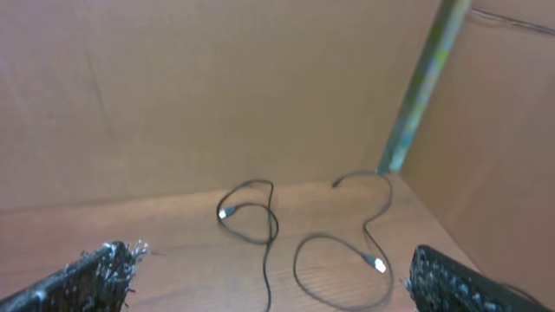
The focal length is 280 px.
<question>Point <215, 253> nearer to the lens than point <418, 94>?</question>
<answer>yes</answer>
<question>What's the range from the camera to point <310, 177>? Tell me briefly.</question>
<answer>Approximately 775 millimeters.</answer>
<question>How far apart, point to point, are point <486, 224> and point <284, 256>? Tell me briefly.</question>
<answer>Estimated: 414 millimeters.</answer>
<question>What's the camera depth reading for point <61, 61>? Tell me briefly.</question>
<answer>It's 492 millimeters away.</answer>
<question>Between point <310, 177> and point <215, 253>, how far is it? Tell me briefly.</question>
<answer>Roughly 324 millimeters.</answer>
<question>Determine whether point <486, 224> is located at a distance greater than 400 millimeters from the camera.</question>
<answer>yes</answer>
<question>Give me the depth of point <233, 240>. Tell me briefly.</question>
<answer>The camera is 613 millimeters from point <233, 240>.</answer>
